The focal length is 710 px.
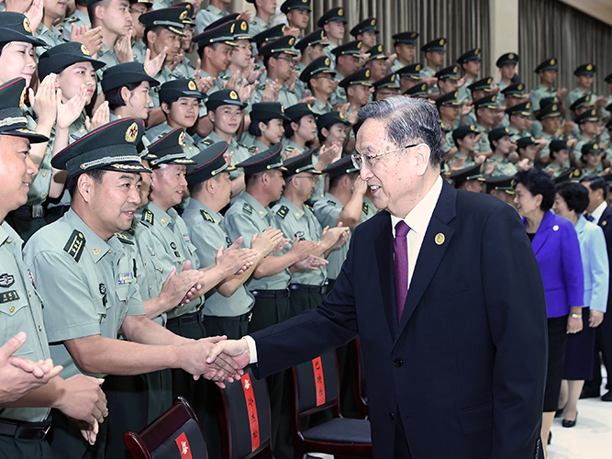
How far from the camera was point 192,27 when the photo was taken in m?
6.03

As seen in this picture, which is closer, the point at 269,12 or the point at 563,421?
the point at 563,421

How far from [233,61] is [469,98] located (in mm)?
4257

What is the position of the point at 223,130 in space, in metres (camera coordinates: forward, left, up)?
(4.66, 0.55, 0.65)

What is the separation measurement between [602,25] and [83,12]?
13.0 m

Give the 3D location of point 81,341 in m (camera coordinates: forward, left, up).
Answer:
(2.19, 0.71, -0.35)

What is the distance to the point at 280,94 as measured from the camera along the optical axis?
20.5ft

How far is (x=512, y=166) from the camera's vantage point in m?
7.55

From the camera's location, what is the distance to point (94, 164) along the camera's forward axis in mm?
2345

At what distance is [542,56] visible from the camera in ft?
43.7

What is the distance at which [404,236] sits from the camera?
1972 millimetres

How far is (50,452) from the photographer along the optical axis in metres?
2.08

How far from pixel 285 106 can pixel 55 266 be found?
13.7 feet

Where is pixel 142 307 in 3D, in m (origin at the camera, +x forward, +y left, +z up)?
(2.66, 0.62, -0.29)

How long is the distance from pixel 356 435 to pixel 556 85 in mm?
12364

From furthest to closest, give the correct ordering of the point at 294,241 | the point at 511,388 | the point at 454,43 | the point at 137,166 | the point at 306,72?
the point at 454,43, the point at 306,72, the point at 294,241, the point at 137,166, the point at 511,388

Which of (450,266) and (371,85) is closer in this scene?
(450,266)

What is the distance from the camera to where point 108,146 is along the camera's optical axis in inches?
95.2

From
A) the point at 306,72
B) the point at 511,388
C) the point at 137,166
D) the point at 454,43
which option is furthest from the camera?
the point at 454,43

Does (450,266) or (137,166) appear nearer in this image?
(450,266)

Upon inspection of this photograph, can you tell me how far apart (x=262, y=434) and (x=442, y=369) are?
115 cm

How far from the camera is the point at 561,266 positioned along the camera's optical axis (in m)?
4.19

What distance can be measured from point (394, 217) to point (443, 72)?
23.1 feet
